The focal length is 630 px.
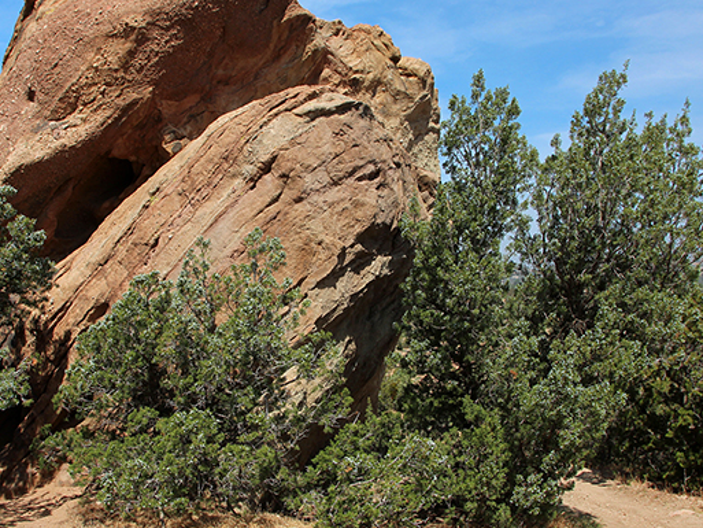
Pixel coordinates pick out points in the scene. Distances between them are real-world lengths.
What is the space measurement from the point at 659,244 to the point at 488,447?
8321 mm

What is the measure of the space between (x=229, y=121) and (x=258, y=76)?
10.7ft

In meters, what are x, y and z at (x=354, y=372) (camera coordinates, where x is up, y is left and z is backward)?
(-1.92, -0.03, -11.11)

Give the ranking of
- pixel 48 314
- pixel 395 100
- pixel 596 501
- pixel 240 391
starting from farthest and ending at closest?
1. pixel 395 100
2. pixel 596 501
3. pixel 48 314
4. pixel 240 391

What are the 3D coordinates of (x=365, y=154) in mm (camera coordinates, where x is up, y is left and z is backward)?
(1872, -215, -10769)

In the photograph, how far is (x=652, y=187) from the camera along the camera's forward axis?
14.9m

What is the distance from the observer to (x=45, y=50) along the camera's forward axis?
477 inches

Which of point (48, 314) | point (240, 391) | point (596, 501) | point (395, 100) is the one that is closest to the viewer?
point (240, 391)

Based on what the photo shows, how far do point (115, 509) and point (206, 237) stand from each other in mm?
4279

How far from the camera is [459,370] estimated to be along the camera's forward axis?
10362mm

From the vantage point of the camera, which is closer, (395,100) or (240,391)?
(240,391)

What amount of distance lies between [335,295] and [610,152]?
8.54 meters

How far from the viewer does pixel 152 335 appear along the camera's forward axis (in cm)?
863

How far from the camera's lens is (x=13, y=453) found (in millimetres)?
9910

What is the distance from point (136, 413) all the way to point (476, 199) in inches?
252

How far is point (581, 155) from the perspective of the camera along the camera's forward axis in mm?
15318

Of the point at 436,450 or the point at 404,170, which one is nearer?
the point at 436,450

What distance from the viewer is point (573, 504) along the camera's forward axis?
12.6 m

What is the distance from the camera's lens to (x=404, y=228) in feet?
34.6

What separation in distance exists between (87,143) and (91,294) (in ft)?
11.2

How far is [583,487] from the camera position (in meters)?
13.8

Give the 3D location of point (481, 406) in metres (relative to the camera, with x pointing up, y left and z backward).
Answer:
(-2.18, -1.97, -9.77)
